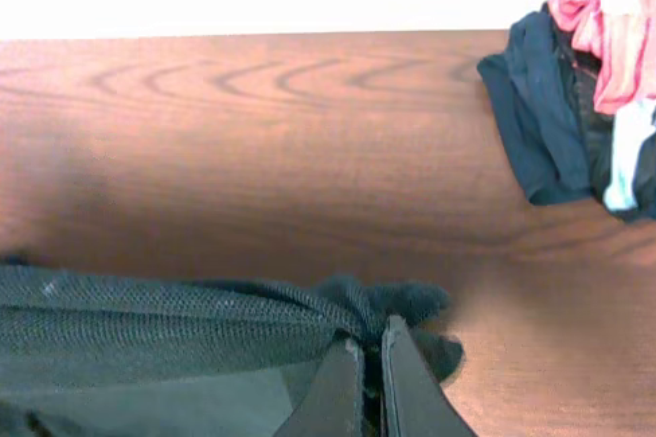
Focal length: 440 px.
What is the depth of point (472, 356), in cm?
40.2
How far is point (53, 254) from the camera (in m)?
0.502
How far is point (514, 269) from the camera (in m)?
0.438
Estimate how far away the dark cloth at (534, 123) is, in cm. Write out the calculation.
Real span ≈ 20.7 cm
Endpoints: (510, 28), (554, 203)
Span in the image = √((554 - 510)² + (203 - 28)²) = 180 px
Depth = focal length × real span / span in the image = 440 × 20.7 / 180 = 50.6 cm
